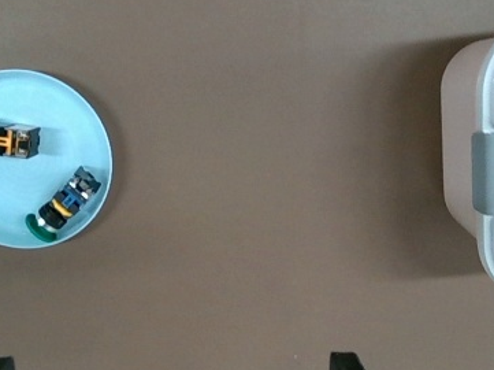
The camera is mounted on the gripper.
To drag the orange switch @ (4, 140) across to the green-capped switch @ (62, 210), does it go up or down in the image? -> down
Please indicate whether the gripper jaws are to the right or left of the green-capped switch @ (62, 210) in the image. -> right
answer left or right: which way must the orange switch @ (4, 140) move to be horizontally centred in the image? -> right
